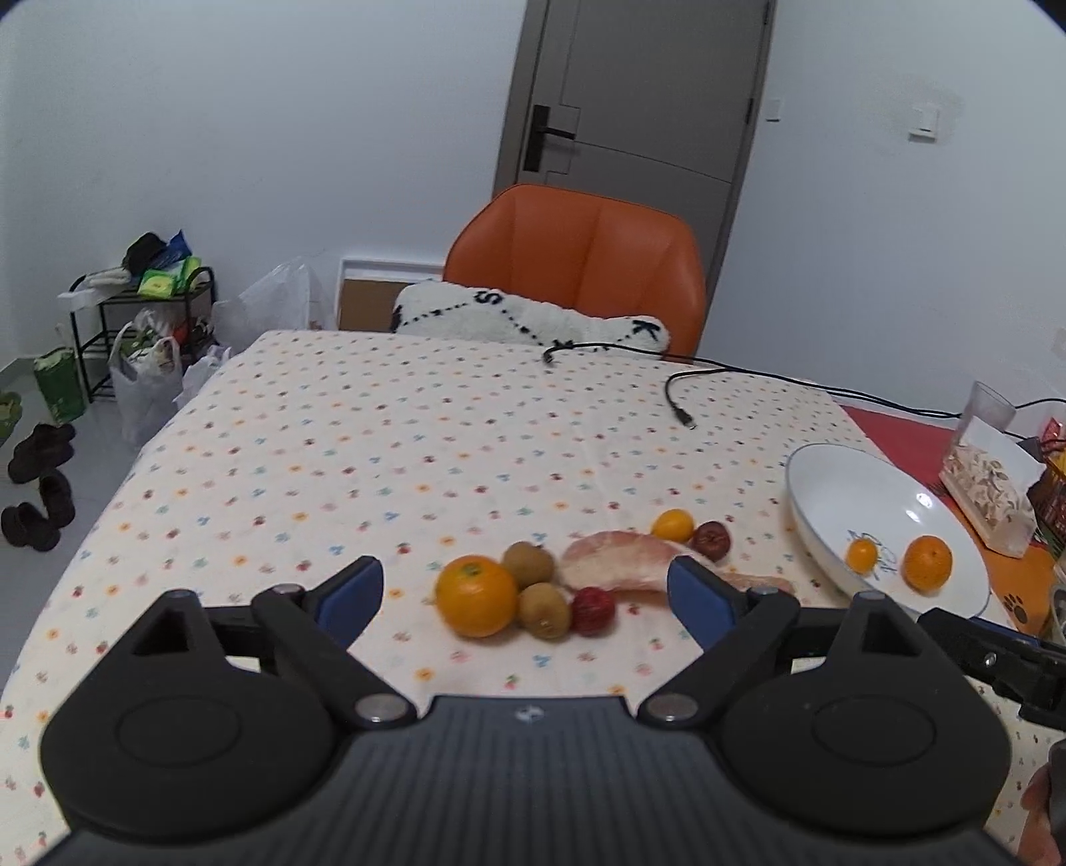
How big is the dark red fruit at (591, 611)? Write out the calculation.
Physical size ≈ 2.2 cm
Endpoints: (571, 611), (615, 611)
Apparent size = 615 − 571 = 44 px
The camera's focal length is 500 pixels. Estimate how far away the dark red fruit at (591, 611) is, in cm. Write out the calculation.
Depth = focal length × physical size / apparent size = 500 × 2.2 / 44 = 25.0 cm
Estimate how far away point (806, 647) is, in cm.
8.5
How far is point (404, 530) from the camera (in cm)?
28.1
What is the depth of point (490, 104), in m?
1.348
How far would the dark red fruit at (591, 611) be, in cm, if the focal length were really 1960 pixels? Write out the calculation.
Depth = focal length × physical size / apparent size = 1960 × 2.2 / 44 = 98.0 cm
